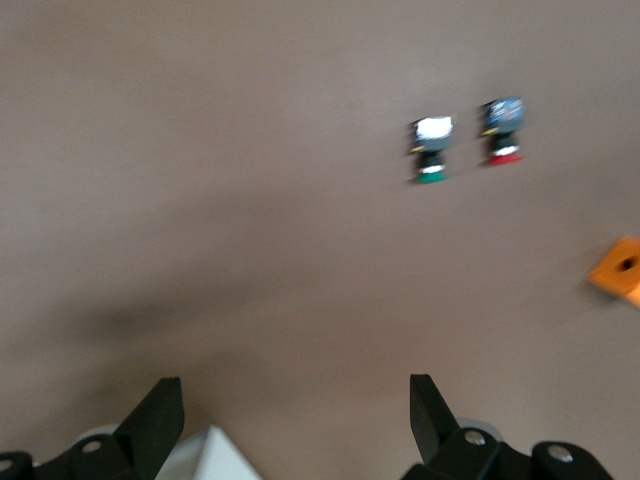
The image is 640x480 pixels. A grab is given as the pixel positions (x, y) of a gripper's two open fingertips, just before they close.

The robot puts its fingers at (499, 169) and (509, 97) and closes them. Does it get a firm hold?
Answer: Yes

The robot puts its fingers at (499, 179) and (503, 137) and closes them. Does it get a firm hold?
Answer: No

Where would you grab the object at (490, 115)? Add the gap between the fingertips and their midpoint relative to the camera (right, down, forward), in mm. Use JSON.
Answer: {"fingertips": [[475, 138], [523, 126]], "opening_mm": 65, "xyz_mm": [228, -141, 495]}

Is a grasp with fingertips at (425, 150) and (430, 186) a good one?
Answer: No

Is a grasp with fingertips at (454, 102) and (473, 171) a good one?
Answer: No

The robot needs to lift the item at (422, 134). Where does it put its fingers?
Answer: [[397, 152], [458, 145]]

